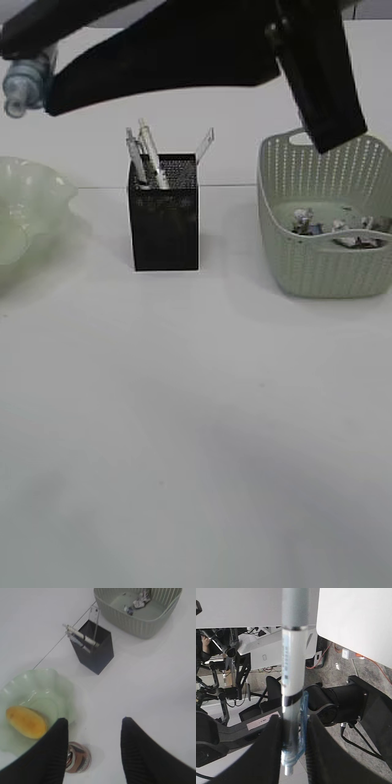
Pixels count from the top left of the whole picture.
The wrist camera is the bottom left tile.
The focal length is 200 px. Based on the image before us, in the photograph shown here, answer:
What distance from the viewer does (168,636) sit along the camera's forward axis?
1.820ft

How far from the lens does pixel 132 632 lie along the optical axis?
21.92 inches

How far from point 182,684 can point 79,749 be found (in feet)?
0.96

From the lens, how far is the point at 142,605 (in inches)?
23.36

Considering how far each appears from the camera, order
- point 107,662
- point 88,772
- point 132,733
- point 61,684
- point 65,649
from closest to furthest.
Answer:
point 132,733, point 88,772, point 61,684, point 107,662, point 65,649

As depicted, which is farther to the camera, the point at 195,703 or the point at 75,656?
the point at 75,656

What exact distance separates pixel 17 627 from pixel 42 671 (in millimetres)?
239

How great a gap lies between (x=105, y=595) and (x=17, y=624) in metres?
0.31

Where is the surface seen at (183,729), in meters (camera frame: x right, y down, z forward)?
(0.190, 0.096, 0.463)

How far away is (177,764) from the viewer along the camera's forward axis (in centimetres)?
7.4

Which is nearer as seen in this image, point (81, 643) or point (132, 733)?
point (132, 733)

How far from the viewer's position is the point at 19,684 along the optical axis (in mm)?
523

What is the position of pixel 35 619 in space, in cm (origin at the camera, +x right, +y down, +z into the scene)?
(-20.5, -22.0, 65.5)

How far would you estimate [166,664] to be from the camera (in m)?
0.53

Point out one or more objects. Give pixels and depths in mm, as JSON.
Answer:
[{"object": "coffee", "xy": [78, 761], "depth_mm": 376}]

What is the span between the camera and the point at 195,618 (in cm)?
56.3

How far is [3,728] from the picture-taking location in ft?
1.59

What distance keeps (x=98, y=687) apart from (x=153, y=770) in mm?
462
